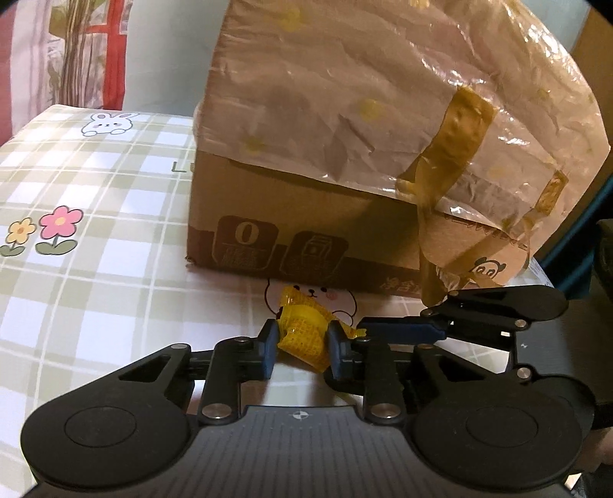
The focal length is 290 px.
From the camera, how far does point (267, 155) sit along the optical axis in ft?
0.408

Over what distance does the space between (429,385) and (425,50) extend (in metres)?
0.125

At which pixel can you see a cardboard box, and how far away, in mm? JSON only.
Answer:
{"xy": [291, 215], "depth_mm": 155}

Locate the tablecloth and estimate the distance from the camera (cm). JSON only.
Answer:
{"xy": [77, 199], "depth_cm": 18.3}

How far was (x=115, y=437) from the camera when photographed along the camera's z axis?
0.040m

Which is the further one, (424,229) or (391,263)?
(391,263)

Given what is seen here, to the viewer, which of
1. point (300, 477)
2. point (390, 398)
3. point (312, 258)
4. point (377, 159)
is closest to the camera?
point (300, 477)

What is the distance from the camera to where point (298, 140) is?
0.393 feet

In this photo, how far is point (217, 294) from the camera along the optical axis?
0.178 meters

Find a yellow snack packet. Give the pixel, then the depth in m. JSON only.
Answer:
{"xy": [305, 331], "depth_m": 0.156}

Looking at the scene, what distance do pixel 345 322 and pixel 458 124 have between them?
14.6 cm

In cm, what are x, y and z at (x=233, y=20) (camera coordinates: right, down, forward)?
(-2.6, -9.2, 7.9)

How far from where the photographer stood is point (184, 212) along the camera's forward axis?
0.709 ft

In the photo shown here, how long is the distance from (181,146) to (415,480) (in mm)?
334

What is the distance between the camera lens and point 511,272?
22.0 centimetres

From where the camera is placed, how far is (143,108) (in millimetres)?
863

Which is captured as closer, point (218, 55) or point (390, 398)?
point (390, 398)

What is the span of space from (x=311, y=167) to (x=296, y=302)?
0.081 m

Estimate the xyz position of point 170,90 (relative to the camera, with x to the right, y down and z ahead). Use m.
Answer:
(-0.524, -0.669, 0.907)

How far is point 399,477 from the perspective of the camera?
3.7 cm
